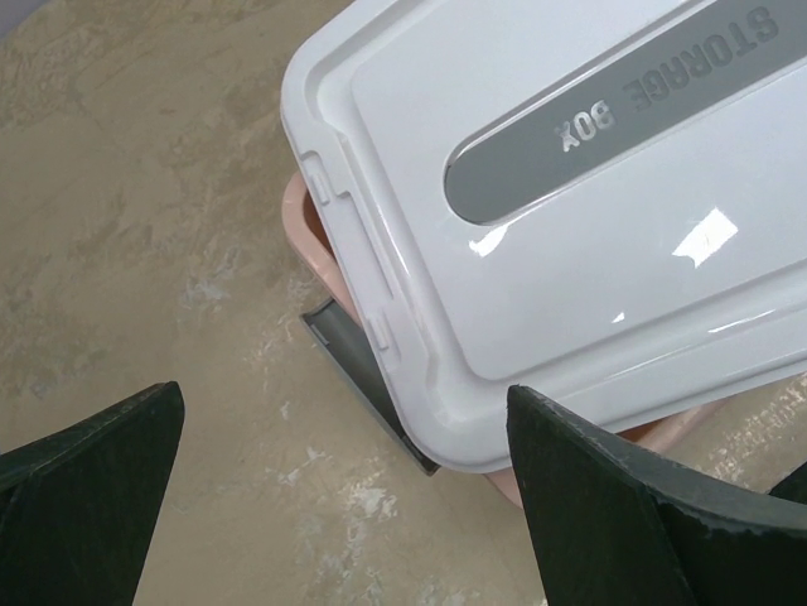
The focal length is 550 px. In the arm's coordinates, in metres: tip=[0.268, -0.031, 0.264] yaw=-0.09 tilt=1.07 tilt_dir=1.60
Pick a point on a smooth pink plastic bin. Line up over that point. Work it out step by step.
Smooth pink plastic bin: at (661, 434)
Where the gripper would land: (396, 406)
Error right in the picture ≈ 0.113 m
Error up in the picture ≈ -0.012 m
Picture right, in the arm's axes = (cos(yaw), sin(yaw)) = (cos(-0.09), sin(-0.09)) = (0.996, -0.090)
Picture up, in the arm's axes = (-sin(yaw), cos(yaw)) = (0.090, 0.996)
Move = error right · picture right + error up · picture up = 0.113 · (0.996, -0.090) + (-0.012) · (0.090, 0.996) = (0.111, -0.022) m
Target = tip + move = (0.268, -0.031) + (0.111, -0.022) = (0.379, -0.053) m
Distance to move = √(0.111² + (-0.022)²) = 0.113 m
Lined up before the move (within 0.02 m)? 0.113 ≥ 0.02, so no
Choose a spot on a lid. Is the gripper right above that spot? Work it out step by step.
Lid: at (600, 176)
Where the gripper would land: (396, 406)
Error right in the picture ≈ 0.090 m
Error up in the picture ≈ 0.092 m
Picture right, in the arm's axes = (cos(yaw), sin(yaw)) = (cos(-0.09), sin(-0.09)) = (0.996, -0.090)
Picture up, in the arm's axes = (-sin(yaw), cos(yaw)) = (0.090, 0.996)
Move = error right · picture right + error up · picture up = 0.090 · (0.996, -0.090) + 0.092 · (0.090, 0.996) = (0.098, 0.084) m
Target = tip + move = (0.268, -0.031) + (0.098, 0.084) = (0.366, 0.053) m
Distance to move = √(0.098² + 0.084²) = 0.129 m
Lined up (within 0.02 m)? 0.129 ≥ 0.02, so no
